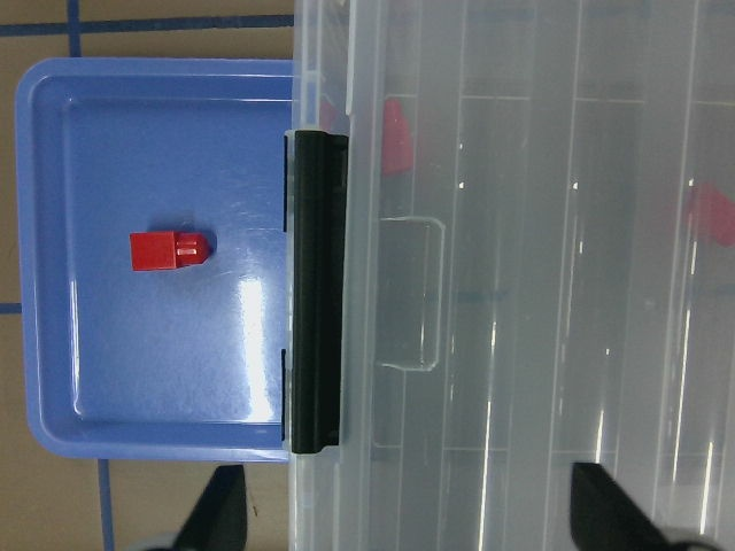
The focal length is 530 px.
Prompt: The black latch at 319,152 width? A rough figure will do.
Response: 27 millimetres

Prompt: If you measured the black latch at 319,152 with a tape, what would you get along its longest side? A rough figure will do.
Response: I'd say 178 millimetres.

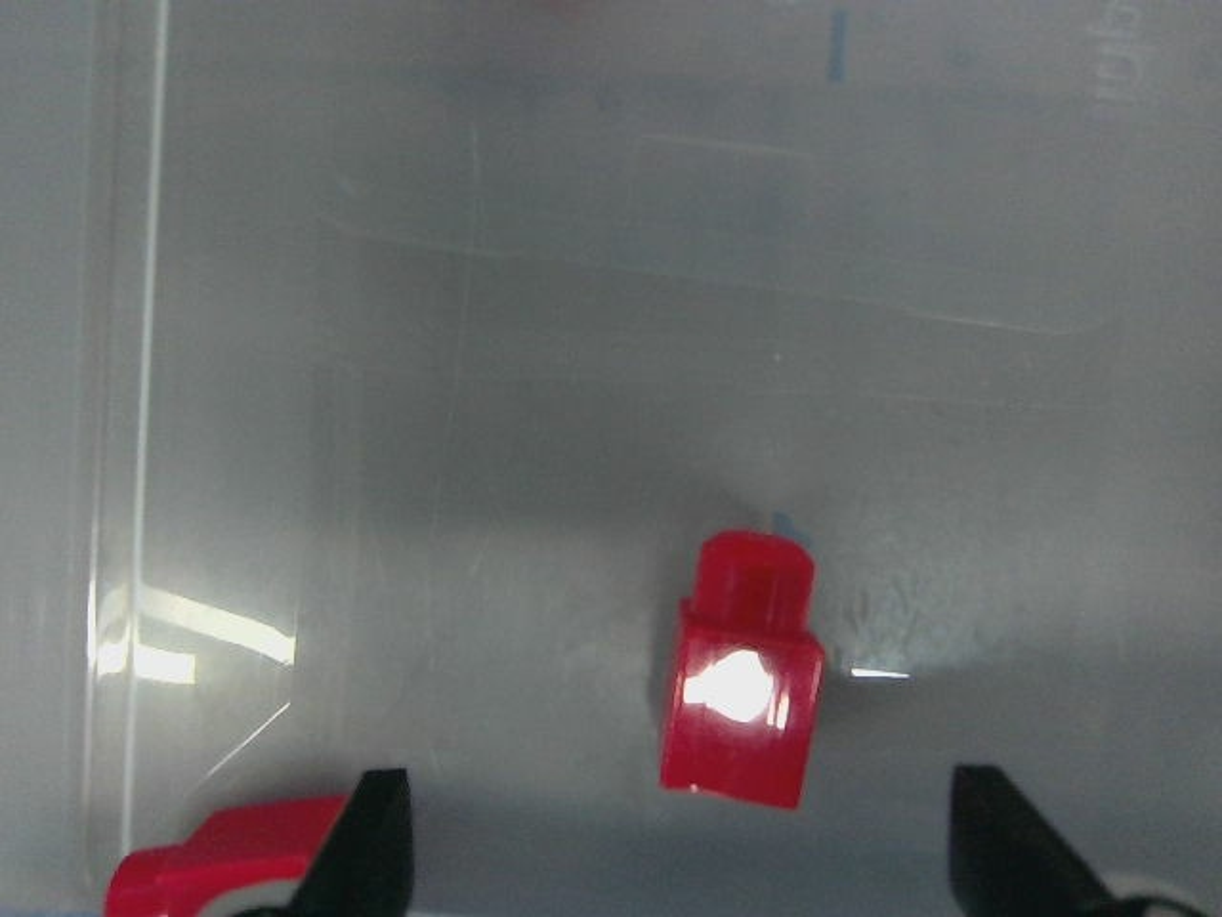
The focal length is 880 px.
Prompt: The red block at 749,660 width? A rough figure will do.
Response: 32 millimetres

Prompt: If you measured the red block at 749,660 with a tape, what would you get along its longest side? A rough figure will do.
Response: I'd say 59 millimetres.

